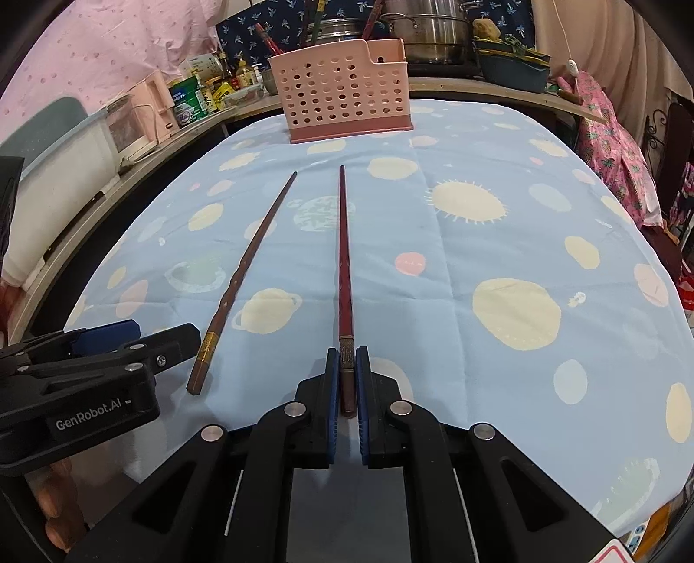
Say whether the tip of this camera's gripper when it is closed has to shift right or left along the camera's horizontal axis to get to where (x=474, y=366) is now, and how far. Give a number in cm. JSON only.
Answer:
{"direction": "right", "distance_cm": 5.8}

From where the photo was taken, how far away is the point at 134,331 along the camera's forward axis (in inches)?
5.73

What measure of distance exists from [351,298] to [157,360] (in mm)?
107

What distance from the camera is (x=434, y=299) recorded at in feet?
0.470

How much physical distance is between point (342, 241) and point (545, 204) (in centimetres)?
18.6

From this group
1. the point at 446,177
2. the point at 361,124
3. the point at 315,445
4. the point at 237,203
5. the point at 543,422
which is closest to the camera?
the point at 315,445

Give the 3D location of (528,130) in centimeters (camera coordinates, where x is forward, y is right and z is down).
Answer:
(31.0, 29.6, -26.5)

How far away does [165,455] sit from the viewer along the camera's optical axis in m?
0.102

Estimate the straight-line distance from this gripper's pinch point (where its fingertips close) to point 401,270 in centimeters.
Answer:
6.5

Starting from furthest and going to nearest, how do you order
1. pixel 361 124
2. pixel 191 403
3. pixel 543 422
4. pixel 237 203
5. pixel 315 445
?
pixel 361 124 > pixel 237 203 > pixel 191 403 > pixel 543 422 > pixel 315 445

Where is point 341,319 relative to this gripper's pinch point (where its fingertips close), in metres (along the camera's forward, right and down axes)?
(0.013, -0.005, -0.021)

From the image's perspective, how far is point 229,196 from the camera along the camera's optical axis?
0.886ft

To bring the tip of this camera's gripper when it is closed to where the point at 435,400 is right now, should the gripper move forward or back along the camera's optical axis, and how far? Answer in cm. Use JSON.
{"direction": "back", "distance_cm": 2.1}

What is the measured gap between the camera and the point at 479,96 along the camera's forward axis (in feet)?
1.521

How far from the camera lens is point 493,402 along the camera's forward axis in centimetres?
10.1

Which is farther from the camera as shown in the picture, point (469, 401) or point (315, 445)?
point (469, 401)

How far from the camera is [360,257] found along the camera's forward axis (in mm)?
173

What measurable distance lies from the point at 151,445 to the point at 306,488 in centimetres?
9.9

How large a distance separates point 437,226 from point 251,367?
0.499ft

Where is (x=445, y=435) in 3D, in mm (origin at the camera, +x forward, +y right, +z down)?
(65, 27, 41)

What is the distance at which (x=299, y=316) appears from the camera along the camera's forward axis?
151 millimetres

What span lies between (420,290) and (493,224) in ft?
0.284

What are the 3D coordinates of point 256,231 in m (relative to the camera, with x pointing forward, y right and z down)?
(0.211, -0.077, -0.049)

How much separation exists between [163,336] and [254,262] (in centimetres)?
9.5

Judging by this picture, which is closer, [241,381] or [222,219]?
[241,381]

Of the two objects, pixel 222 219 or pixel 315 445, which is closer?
pixel 315 445

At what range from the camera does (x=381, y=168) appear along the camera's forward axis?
24.8 cm
